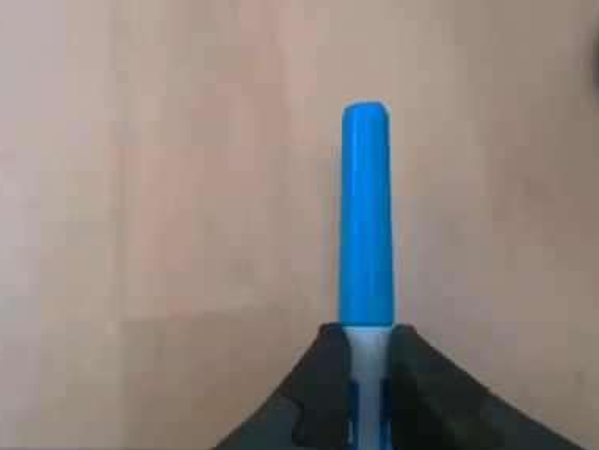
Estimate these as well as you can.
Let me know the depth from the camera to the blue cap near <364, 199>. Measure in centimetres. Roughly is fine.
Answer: From the lens, the blue cap near <364, 199> is about 11 centimetres away.
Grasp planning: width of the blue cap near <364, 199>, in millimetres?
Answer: The true width of the blue cap near <364, 199> is 11 millimetres.
